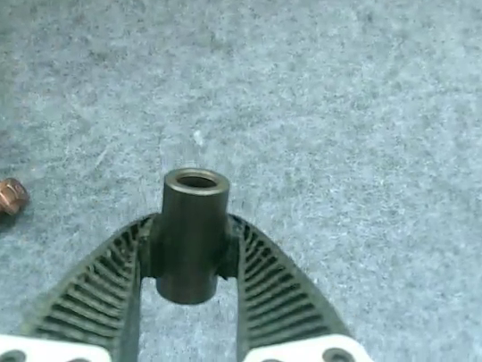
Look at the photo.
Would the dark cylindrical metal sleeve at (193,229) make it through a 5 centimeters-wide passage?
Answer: yep
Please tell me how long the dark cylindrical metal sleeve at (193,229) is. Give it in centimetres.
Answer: ~3.7 centimeters
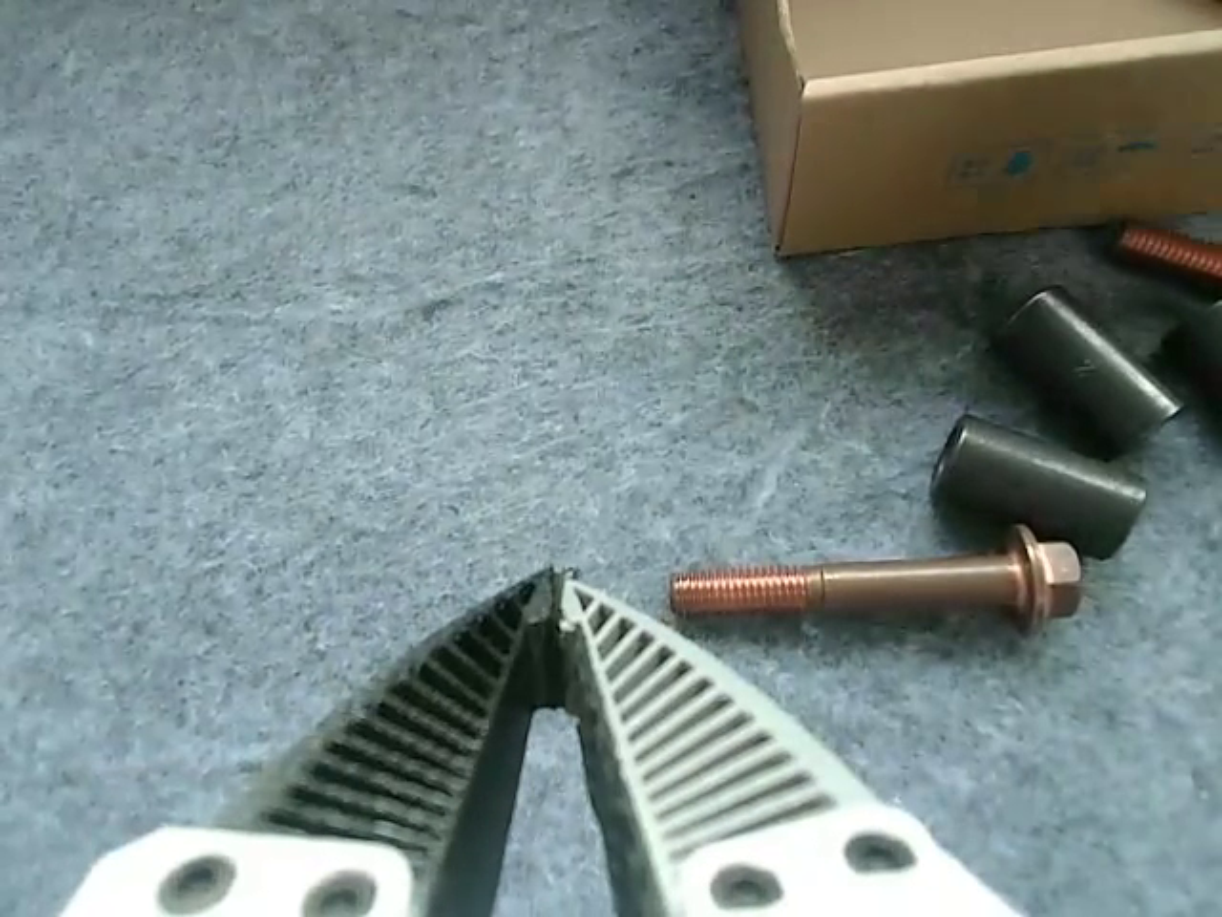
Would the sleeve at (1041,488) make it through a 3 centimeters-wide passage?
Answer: yep
